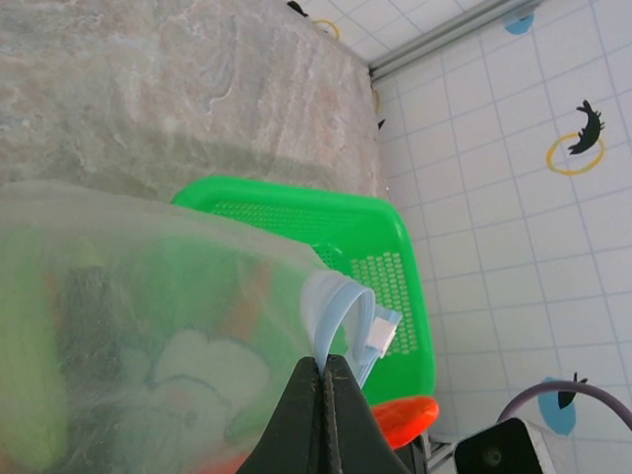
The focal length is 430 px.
Q1. Please identify which of the zip-top bag at pixel (130, 240) and the spot at (557, 266) is nearest the camera.
A1. The zip-top bag at pixel (130, 240)

Q2. I'm wondering how far the zip-top bag at pixel (130, 240) is from the spot at (538, 363). Roughly is fine. Write numbers in words.
A2. Sixty-five centimetres

Q3. Which sits further from the lens, the spot at (586, 327) or the spot at (416, 354)?
A3. The spot at (586, 327)

Q4. Quick sanity check: the spot at (21, 415) more than 12 centimetres out from the camera? Yes or no?
A4. Yes

Q5. Tell me the distance from the viewpoint to the spot at (538, 363). Roughly is fine. Write numbers in words.
A5. Sixty-eight centimetres

